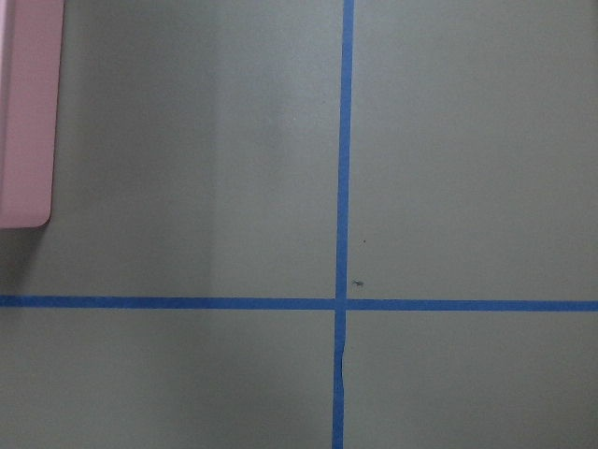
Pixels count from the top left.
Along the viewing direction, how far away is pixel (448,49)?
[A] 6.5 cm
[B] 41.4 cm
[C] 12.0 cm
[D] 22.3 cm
[B] 41.4 cm
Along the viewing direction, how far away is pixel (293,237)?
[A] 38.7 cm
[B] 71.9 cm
[A] 38.7 cm
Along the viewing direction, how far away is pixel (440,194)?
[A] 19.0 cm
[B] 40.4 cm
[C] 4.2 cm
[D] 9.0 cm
[B] 40.4 cm
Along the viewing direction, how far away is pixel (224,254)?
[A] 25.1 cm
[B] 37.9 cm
[B] 37.9 cm
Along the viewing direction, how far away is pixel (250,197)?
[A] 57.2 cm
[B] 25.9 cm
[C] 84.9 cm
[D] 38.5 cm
[D] 38.5 cm
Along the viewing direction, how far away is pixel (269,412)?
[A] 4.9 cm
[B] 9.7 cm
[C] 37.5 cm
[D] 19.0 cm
[C] 37.5 cm
